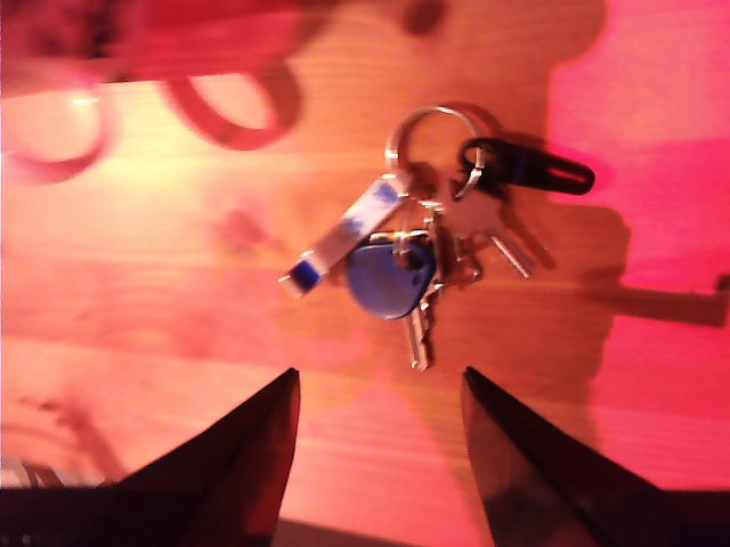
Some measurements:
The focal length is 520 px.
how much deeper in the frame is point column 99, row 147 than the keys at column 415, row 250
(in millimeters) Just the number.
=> 40
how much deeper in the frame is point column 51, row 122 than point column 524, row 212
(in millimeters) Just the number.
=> 55
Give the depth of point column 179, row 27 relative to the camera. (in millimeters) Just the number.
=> 196
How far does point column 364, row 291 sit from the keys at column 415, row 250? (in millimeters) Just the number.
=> 28
